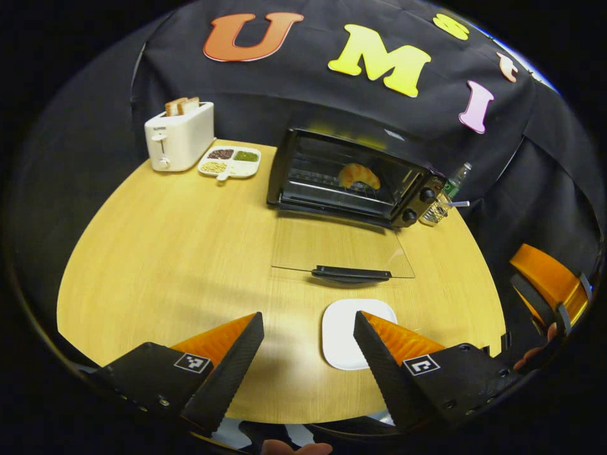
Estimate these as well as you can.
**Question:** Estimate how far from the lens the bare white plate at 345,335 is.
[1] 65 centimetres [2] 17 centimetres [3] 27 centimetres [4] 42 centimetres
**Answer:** [3] 27 centimetres

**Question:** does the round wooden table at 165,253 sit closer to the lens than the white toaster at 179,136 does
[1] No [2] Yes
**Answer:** [2] Yes

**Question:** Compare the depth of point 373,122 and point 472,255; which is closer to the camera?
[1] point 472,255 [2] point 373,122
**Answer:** [1] point 472,255

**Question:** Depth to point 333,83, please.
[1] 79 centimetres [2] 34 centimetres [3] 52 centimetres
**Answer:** [3] 52 centimetres

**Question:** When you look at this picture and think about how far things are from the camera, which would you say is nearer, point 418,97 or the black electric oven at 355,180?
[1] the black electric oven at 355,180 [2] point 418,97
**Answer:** [1] the black electric oven at 355,180

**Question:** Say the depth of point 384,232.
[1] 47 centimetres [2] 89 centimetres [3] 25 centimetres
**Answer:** [1] 47 centimetres

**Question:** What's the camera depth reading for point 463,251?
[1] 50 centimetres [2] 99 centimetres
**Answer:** [1] 50 centimetres

